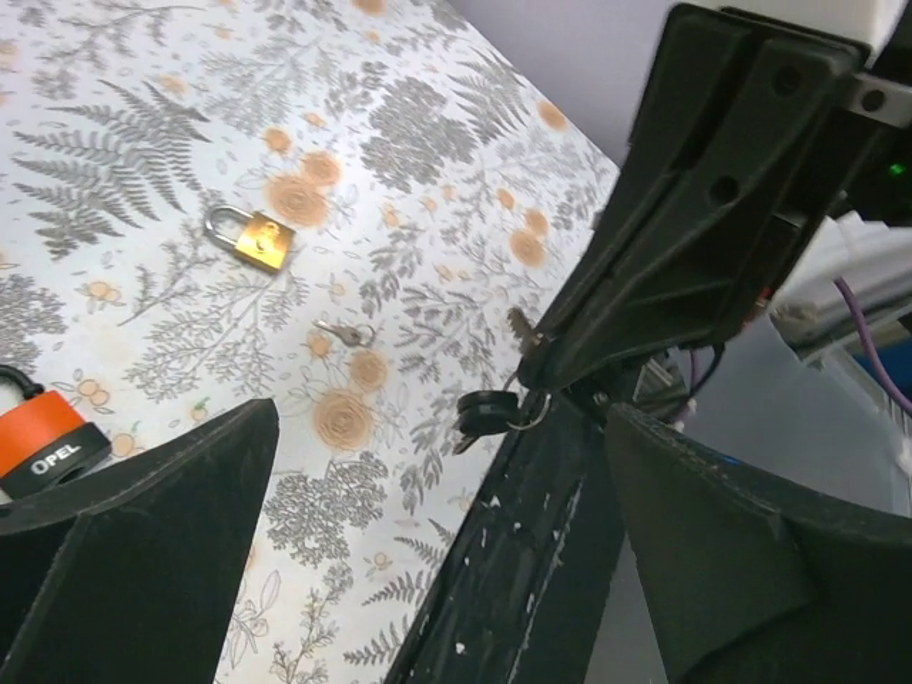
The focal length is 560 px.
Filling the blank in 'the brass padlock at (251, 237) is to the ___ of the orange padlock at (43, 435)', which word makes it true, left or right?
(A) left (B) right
(B) right
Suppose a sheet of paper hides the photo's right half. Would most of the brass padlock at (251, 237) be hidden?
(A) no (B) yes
(A) no
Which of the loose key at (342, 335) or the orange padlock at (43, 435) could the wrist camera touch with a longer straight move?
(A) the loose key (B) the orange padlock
(A) the loose key
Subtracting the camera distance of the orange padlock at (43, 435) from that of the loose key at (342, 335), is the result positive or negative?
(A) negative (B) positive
(B) positive
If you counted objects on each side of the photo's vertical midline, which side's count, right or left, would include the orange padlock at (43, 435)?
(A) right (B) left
(B) left
